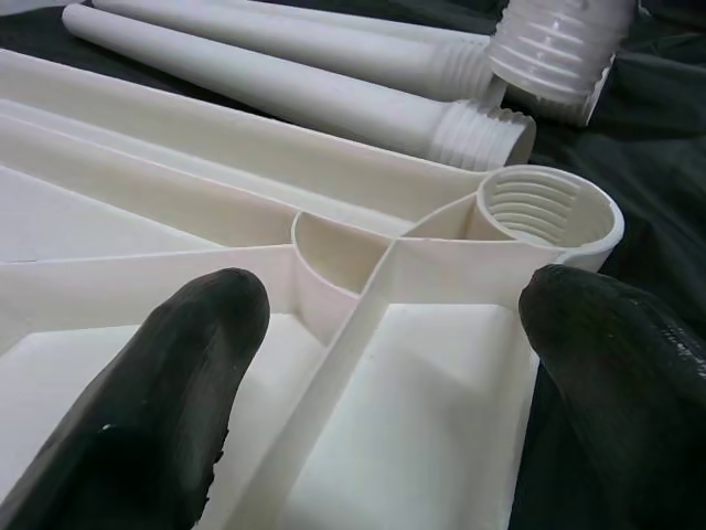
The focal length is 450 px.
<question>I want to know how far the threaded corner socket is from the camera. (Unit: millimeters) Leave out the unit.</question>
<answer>174</answer>
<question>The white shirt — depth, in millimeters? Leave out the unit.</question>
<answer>Can't see any white shirt.</answer>
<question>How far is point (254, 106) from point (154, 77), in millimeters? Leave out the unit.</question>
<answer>77</answer>
